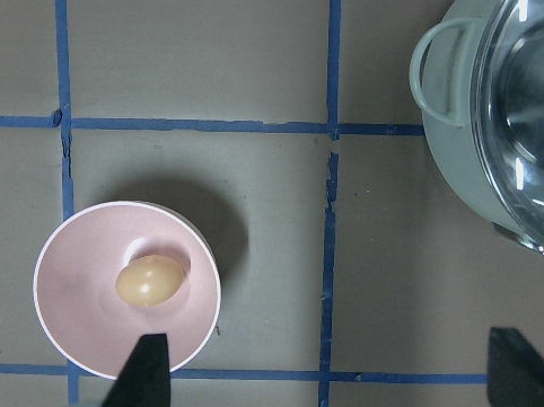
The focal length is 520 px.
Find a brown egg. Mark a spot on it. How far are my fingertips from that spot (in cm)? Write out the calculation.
Where the fingertips would meet: at (324, 345), depth ≈ 16.0 cm
Brown egg: at (151, 282), depth ≈ 44.6 cm
Ahead = object depth − fingertip depth = 44.6 − 16.0 = 28.6 cm
Right of the fingertips ≈ -12.5 cm
Down from the fingertips ≈ 4.9 cm
Distance = √(ahead² + right² + down²) = √(28.6² + (-12.5)² + 4.9²) = 31.6 cm
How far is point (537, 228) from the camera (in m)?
0.344
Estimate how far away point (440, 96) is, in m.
0.372
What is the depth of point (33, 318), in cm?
49.2
